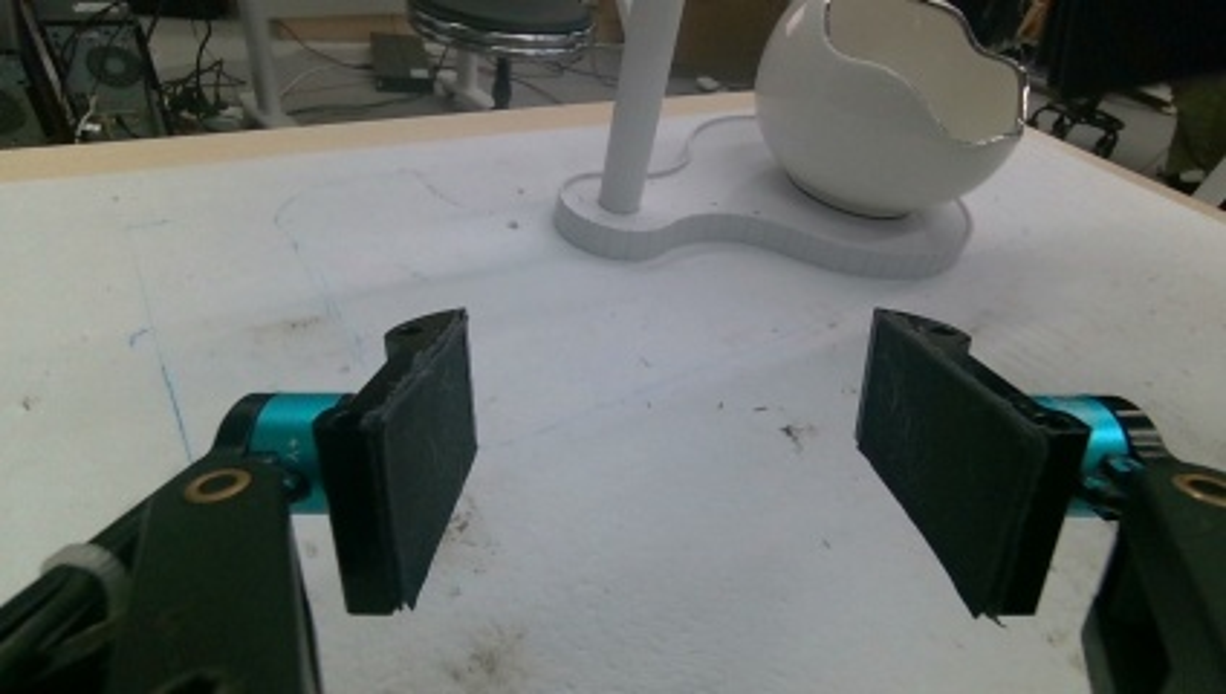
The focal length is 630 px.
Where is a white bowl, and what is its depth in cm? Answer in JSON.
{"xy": [892, 105], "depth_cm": 27.2}
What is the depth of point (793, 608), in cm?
17.1
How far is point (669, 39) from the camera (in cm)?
24.7
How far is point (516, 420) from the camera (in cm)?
20.5
